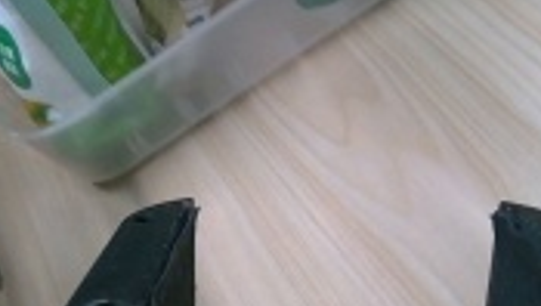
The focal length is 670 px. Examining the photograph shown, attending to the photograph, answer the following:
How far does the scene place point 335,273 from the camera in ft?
0.773

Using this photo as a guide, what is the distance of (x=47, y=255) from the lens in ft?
0.947

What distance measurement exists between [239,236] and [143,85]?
0.068 meters

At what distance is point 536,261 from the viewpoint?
0.088 meters

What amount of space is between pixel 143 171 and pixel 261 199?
0.201 ft

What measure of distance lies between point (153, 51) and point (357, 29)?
0.288ft

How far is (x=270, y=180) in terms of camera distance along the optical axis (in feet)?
0.879

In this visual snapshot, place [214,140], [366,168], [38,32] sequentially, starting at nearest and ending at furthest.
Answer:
[38,32], [366,168], [214,140]

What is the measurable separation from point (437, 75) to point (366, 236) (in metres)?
0.074

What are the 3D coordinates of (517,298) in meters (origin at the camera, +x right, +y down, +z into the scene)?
(0.035, 0.021, 0.093)

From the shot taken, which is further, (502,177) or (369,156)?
(369,156)

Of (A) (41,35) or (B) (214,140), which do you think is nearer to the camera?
(A) (41,35)

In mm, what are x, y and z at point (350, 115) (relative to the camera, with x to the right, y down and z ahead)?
(32, -14, 272)

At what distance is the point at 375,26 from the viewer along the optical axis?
0.963 feet

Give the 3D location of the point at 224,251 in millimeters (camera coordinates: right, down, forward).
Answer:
(-18, 38, 257)

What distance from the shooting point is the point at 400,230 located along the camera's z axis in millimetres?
236

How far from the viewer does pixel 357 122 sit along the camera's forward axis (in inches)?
10.58

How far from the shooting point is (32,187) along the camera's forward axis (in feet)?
1.035

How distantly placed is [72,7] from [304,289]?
13.0cm

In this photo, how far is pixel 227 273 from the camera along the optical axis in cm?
25.2

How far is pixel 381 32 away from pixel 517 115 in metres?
0.073

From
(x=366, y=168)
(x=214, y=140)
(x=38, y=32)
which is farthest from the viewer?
(x=214, y=140)

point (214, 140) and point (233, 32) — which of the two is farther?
point (214, 140)
